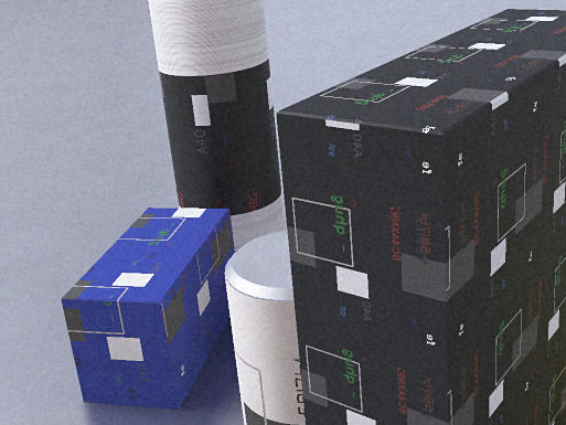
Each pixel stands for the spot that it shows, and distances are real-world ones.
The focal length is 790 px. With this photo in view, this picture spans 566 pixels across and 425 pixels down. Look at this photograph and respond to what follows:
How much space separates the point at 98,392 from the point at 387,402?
25.9cm

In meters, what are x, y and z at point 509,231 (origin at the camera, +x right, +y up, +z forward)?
(0.078, -0.006, 0.273)

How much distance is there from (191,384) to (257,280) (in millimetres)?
142

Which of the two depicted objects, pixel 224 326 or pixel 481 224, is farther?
pixel 224 326

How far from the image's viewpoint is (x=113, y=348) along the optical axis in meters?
0.465

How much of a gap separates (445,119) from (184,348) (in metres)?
0.292

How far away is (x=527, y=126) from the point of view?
0.270 meters

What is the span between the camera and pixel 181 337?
0.474 m

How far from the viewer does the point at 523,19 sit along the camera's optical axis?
0.357 m

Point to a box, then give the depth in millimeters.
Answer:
[151,308], 446 millimeters

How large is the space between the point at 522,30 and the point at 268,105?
311 millimetres

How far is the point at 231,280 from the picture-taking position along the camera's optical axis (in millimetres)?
388

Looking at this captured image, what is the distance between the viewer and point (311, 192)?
10.18 inches

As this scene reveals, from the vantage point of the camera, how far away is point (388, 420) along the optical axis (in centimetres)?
27.5

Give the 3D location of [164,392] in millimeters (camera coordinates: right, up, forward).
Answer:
(-70, -106, 469)

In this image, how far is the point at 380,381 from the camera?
27.1 cm
